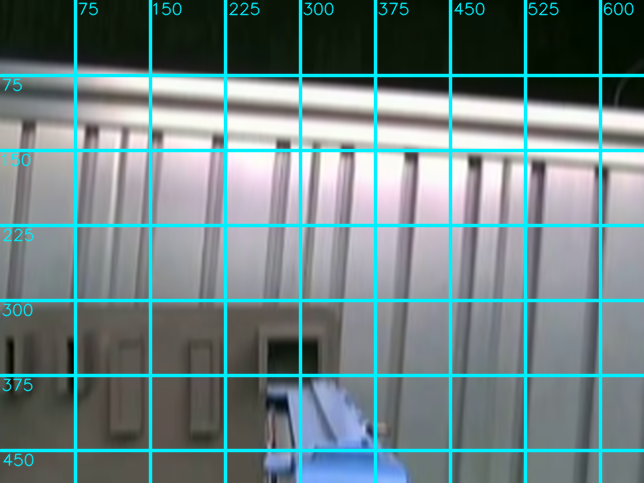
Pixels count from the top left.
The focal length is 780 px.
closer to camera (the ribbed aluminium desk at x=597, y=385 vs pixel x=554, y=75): The ribbed aluminium desk at x=597, y=385
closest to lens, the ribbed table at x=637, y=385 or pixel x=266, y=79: The ribbed table at x=637, y=385
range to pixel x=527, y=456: 0.477 meters
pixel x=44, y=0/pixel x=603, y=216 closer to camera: Pixel x=603, y=216
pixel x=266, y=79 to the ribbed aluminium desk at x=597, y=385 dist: 0.957 meters
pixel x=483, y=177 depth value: 0.487 meters
